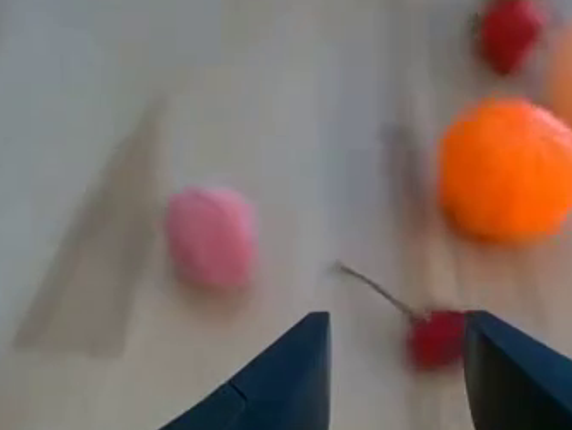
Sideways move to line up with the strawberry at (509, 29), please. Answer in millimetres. right by 63mm
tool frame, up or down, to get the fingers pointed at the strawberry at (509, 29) up
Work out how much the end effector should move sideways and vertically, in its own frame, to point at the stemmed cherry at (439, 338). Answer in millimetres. right by 18mm, down by 34mm
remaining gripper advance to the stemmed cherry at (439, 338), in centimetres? 5.7cm
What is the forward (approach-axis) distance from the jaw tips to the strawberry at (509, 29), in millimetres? 177mm
